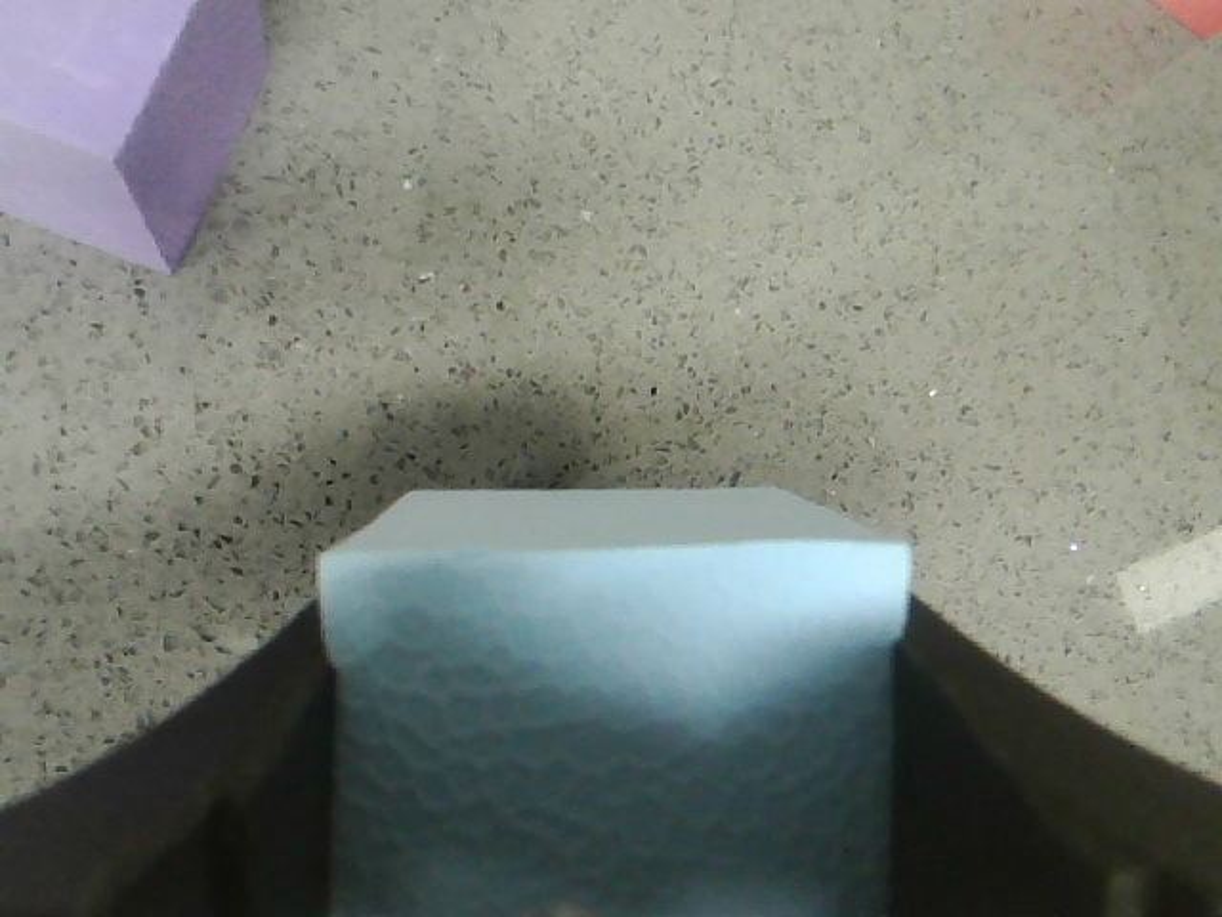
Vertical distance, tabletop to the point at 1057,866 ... 0.169 metres
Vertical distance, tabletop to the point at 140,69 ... 0.060 metres
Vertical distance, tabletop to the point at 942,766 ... 0.152 metres
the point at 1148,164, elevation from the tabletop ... 0.000 metres
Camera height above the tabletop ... 0.229 metres
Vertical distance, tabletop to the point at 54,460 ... 0.000 metres
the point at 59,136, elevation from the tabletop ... 0.060 metres
